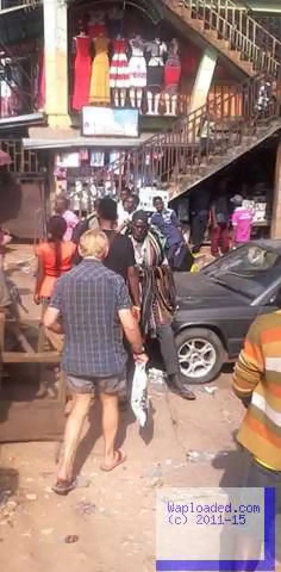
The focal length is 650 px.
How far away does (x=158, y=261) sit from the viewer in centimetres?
601

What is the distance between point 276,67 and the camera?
1494 cm

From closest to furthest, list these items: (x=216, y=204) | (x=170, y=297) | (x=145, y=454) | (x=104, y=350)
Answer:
(x=104, y=350), (x=145, y=454), (x=170, y=297), (x=216, y=204)

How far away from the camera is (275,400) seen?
2957mm

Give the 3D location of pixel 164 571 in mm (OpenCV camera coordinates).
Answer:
(132, 1590, 3654)

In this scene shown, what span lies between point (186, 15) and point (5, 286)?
36.0 feet

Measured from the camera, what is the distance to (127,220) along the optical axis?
6746 mm

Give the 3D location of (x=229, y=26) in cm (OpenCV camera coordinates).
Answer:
(206, -600, 1518)

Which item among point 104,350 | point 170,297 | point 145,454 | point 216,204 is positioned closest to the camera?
point 104,350

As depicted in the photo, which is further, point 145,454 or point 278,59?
point 278,59

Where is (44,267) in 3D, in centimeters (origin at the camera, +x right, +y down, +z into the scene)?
(-90, -17, 613)

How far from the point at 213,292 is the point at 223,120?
7859mm

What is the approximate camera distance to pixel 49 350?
5.68 meters

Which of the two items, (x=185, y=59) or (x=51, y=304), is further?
(x=185, y=59)

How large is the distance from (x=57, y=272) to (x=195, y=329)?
147 cm

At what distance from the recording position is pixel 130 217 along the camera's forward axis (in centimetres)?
653

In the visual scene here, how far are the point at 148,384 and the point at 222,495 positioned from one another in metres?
2.03

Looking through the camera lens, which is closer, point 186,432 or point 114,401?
point 114,401

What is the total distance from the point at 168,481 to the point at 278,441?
1809 millimetres

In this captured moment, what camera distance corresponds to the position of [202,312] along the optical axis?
6.49m

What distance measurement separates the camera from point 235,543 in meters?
3.38

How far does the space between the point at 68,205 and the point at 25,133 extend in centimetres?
597

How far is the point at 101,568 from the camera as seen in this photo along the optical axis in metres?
3.62
